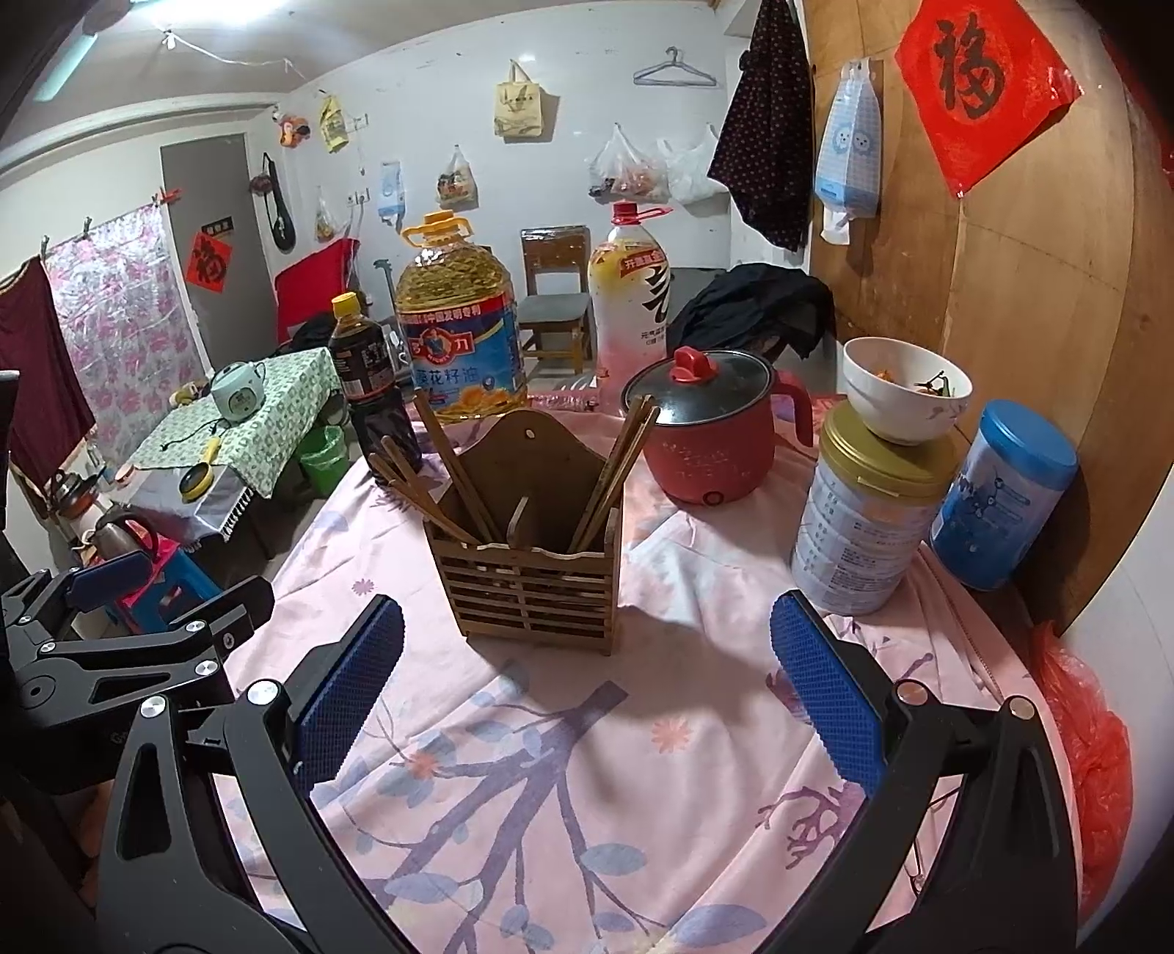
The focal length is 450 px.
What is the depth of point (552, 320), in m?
2.245
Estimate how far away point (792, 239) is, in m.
1.065
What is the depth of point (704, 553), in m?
0.455
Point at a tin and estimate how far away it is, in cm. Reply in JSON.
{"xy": [866, 514], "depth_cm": 30.9}
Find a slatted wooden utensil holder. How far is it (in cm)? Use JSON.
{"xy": [533, 580], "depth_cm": 33.4}
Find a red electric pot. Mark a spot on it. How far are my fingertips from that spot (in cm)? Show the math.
Where the fingertips would meet: pixel (591, 594), depth ≈ 12.9 cm
Red electric pot: pixel (712, 434), depth ≈ 42.3 cm
Ahead = object depth - fingertip depth = 42.3 - 12.9 = 29.4 cm
Right of the fingertips ≈ 11.9 cm
Down from the fingertips ≈ -7.1 cm
Distance = √(ahead² + right² + down²) = √(29.4² + 11.9² + (-7.1)²) = 32.5 cm
